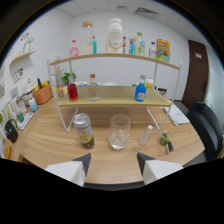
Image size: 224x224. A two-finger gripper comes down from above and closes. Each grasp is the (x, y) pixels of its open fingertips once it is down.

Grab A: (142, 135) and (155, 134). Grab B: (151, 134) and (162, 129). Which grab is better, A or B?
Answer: A

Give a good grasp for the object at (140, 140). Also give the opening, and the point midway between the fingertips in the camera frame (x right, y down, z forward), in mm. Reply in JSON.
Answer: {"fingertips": [[140, 132], [154, 134]], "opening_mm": 60, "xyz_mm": [136, 80, 308]}

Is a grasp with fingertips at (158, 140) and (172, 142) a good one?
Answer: Yes

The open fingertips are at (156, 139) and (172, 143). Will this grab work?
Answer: Yes

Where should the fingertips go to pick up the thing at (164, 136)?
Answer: [[157, 139], [172, 141]]

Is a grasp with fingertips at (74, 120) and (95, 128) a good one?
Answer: Yes

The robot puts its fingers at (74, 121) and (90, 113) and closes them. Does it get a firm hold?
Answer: No

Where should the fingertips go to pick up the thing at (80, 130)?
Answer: [[72, 128], [93, 122]]

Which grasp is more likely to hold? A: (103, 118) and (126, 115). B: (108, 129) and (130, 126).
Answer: B

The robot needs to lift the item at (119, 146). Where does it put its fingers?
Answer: [[107, 125], [132, 128]]

